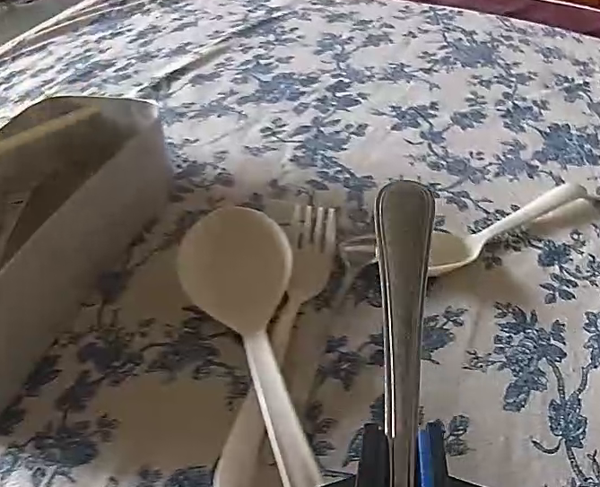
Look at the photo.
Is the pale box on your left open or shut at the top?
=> It is open at the top.
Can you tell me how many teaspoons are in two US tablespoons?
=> There are six teaspoons in two US tablespoons.
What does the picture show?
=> My gripper is holding a metal utensil with its handle pointing up, above a blue and white floral tablecloth where cream-coloured utensils lie near a pale box.
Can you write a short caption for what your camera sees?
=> Assorted utensils on a floral tablecloth.
need distance the bin at (46,294) to the small white spoon at (449,249)
Roughly is fine.
=> 0.20 metres.
